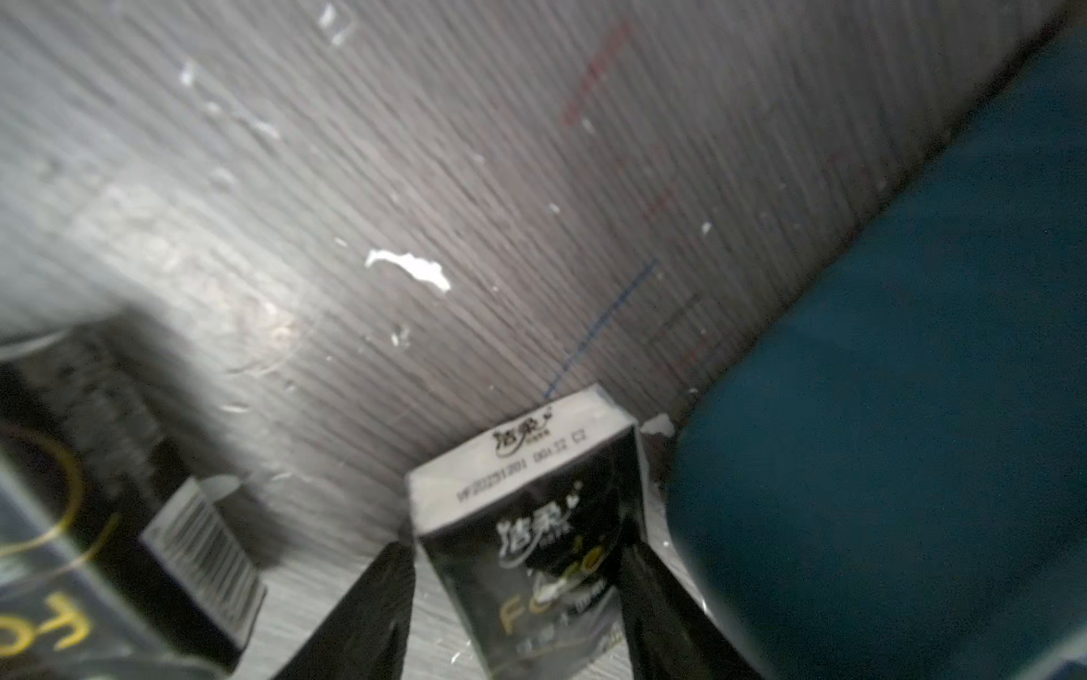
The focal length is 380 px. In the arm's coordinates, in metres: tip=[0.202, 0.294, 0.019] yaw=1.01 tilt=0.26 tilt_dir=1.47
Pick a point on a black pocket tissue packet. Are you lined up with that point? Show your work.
Black pocket tissue packet: pixel (529, 519)
Where the gripper would land: (527, 559)
Error right in the image ≈ -0.003 m
Error up in the image ≈ 0.023 m
Image right, in the arm's axes = (cos(yaw), sin(yaw)) = (cos(1.01), sin(1.01)) = (0.532, 0.847)
Image up, in the arm's axes = (-sin(yaw), cos(yaw)) = (-0.847, 0.532)
Move = error right × image right + error up × image up = -0.003 × (0.532, 0.847) + 0.023 × (-0.847, 0.532) = (-0.021, 0.010) m
Goal = tip + move = (0.202, 0.294) + (-0.021, 0.010) = (0.181, 0.304) m
Distance to move = √((-0.021)² + 0.010²) = 0.023 m
Lined up (within 0.02 m)? 0.023 ≥ 0.02, so no
